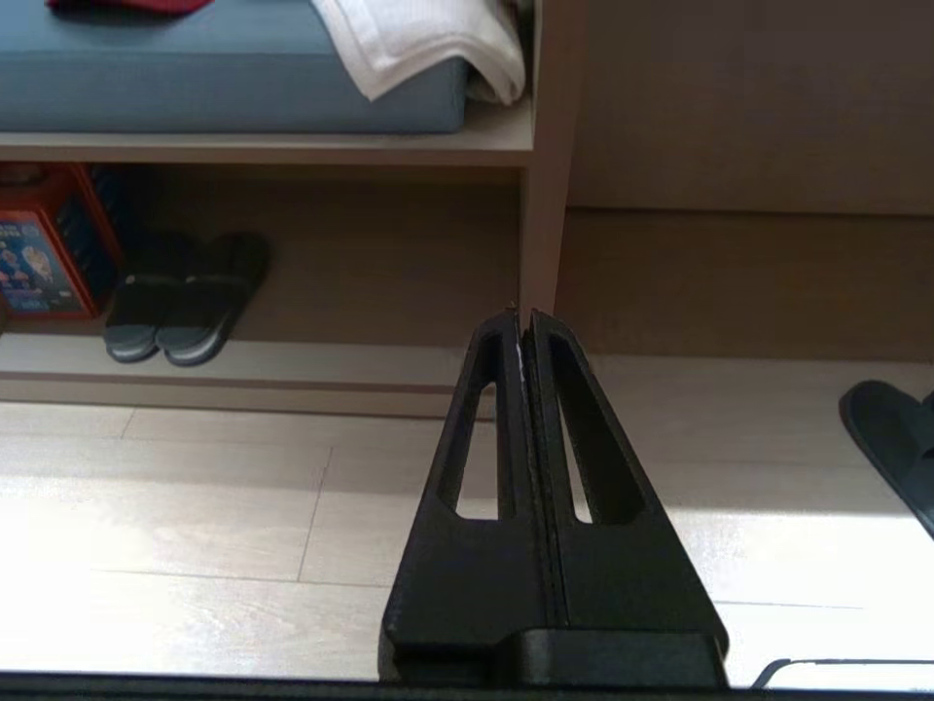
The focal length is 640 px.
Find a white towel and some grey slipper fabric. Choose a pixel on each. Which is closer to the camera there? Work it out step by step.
White towel: pixel (397, 37), depth ≈ 55.8 cm
Grey slipper fabric: pixel (228, 269), depth ≈ 98.6 cm
Comparison: 55.8 < 98.6
Closer: white towel
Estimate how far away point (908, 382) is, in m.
0.940
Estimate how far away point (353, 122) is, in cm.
61.5
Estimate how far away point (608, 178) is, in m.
1.196
